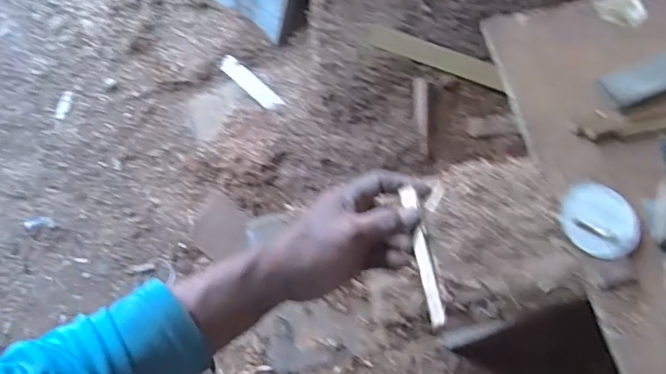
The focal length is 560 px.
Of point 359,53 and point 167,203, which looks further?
point 167,203

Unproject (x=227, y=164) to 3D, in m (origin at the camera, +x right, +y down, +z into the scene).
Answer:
(-0.261, -0.056, 1.394)

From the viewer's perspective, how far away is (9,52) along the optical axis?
159.1 cm

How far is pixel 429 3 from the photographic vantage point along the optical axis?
48.27 inches

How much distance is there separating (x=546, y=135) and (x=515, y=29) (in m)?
0.183

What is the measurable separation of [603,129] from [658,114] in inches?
3.25

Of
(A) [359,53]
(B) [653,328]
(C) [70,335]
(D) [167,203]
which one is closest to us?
(C) [70,335]

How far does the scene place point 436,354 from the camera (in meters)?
1.279

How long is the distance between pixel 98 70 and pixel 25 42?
0.796ft

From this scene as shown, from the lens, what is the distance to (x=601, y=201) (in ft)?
2.392

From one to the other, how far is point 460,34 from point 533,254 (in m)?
0.656

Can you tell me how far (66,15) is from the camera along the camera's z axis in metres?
1.618

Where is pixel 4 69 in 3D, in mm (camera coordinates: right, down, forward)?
(-913, -325, 1568)

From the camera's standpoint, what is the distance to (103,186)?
1451 millimetres

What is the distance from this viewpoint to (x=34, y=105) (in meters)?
1.534

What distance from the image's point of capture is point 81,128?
1.511 meters

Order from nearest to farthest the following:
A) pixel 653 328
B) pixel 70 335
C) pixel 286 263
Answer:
pixel 70 335 < pixel 286 263 < pixel 653 328

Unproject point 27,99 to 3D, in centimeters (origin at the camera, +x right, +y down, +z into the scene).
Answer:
(-83.2, -23.7, 153.7)

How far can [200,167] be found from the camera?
57.11 inches

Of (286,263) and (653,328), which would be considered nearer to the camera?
(286,263)

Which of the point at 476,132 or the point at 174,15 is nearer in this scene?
the point at 476,132

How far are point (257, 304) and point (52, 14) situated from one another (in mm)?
1515

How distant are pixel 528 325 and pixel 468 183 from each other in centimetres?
82.6
